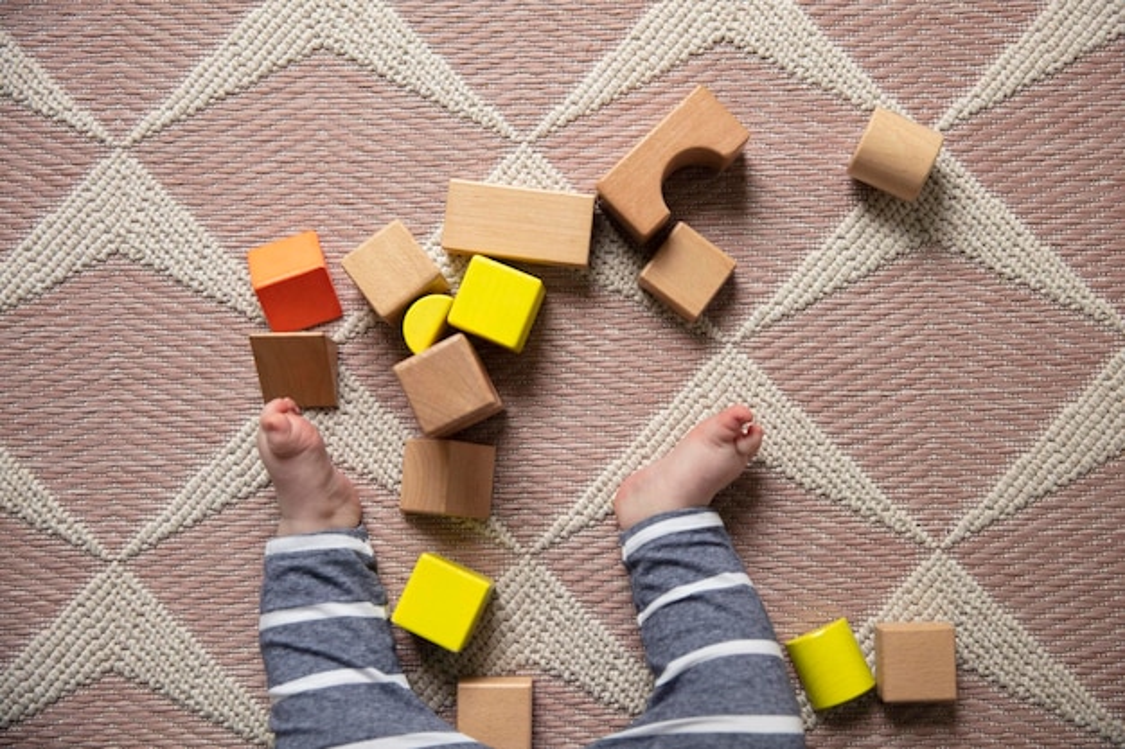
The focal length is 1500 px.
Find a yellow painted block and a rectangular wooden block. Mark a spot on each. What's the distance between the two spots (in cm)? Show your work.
Yellow painted block: at (496, 302), depth: about 87.0 cm
Rectangular wooden block: at (518, 223), depth: about 88.0 cm
Gap in the image plane: about 4.8 cm
Depth gap = 88.0 - 87.0 = 1.0 cm
Straight-line distance = sqrt(gap in the image plane^2 + depth gap^2) = sqrt(4.8^2 + 1.0^2) = 4.9 cm
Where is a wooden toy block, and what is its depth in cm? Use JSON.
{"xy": [667, 157], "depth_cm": 88.2}
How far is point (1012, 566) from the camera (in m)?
0.902
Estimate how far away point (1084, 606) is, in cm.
90.2
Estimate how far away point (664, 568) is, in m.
0.873
